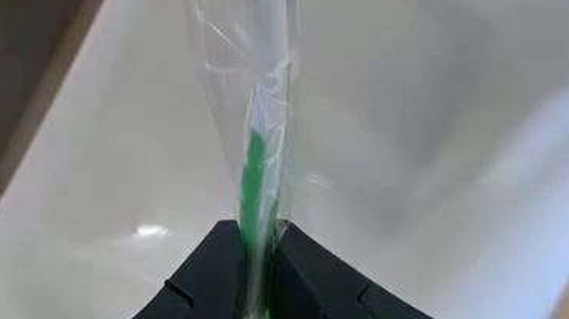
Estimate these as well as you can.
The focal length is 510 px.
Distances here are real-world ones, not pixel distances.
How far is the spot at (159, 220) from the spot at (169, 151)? 2.6 cm
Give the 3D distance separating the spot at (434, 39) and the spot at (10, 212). 16.9 cm
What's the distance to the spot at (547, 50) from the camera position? 19.8 cm
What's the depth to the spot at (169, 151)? 18.3 cm
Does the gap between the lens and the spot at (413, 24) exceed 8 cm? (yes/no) Yes
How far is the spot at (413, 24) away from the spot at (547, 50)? 5.0 cm
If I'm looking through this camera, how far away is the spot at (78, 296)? 18.2 cm
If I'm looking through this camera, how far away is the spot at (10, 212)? 17.5 cm
